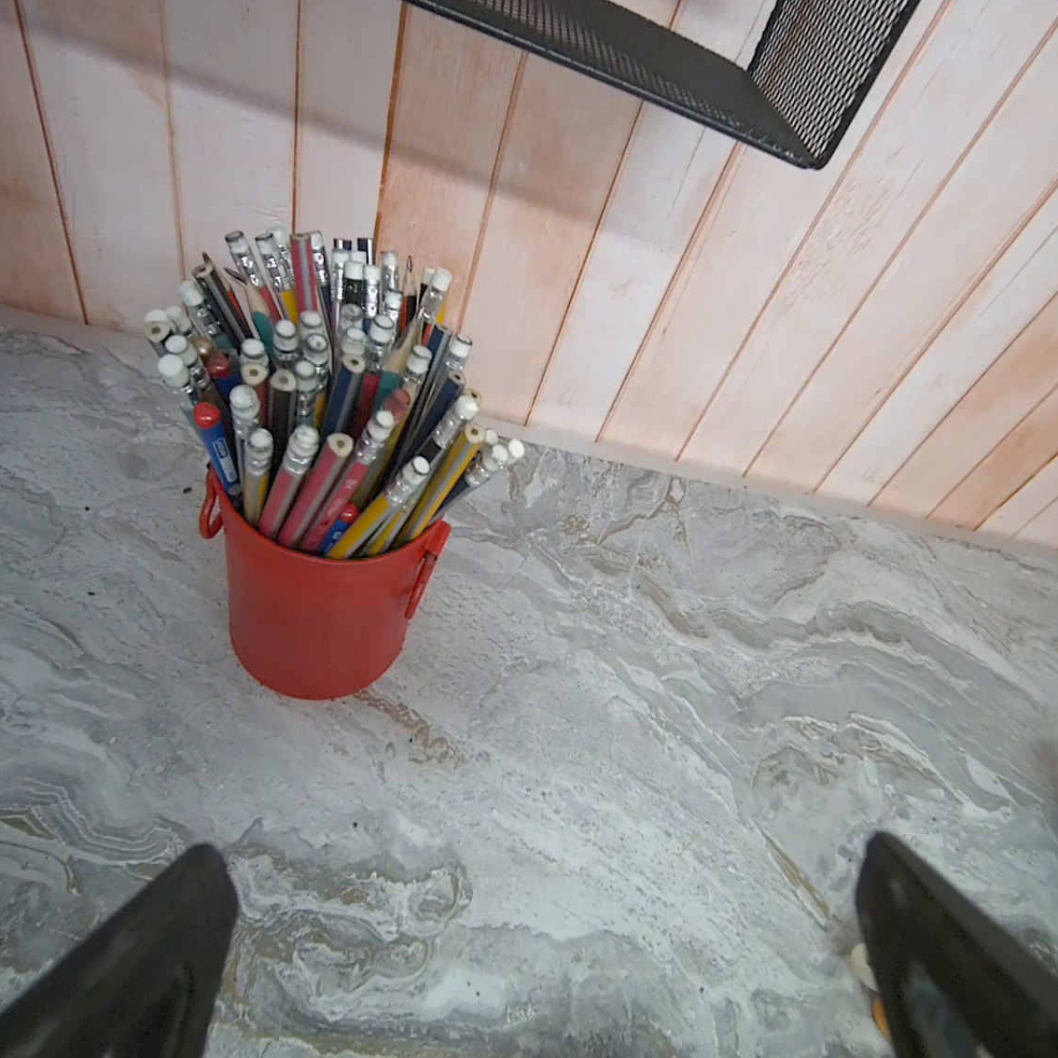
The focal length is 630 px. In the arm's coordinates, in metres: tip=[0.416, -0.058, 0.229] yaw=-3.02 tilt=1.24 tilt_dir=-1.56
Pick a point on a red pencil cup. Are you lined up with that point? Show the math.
Red pencil cup: pixel (316, 617)
Going straight down, the gripper lands at: (381, 1036)
Gap right in the picture ≈ -0.056 m
Gap up in the picture ≈ 0.119 m
Picture right, in the arm's axes = (cos(yaw), sin(yaw)) = (cos(-3.02), sin(-3.02)) = (-0.993, -0.121)
Picture up, in the arm's axes = (-sin(yaw), cos(yaw)) = (0.121, -0.993)
Move = gap right * picture right + gap up * picture up = -0.056 * (-0.993, -0.121) + 0.119 * (0.121, -0.993) = (0.070, -0.111) m
New position = tip + move = (0.416, -0.058) + (0.070, -0.111) = (0.486, -0.169) m
Distance to move = sqrt(0.070^2 + (-0.111)^2) = 0.131 m
Lined up (within 0.02 m)? 0.131 >= 0.02, so no
